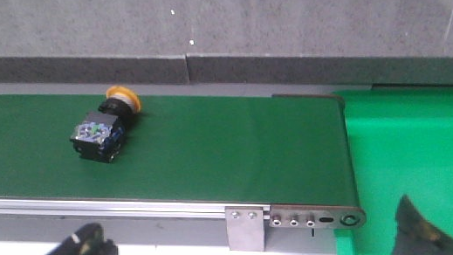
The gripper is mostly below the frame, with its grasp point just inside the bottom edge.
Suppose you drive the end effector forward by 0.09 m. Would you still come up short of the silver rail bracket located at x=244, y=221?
yes

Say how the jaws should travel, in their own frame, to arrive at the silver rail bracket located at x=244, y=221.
Move 0.003 m to the left, 0.135 m down and 0.230 m forward.

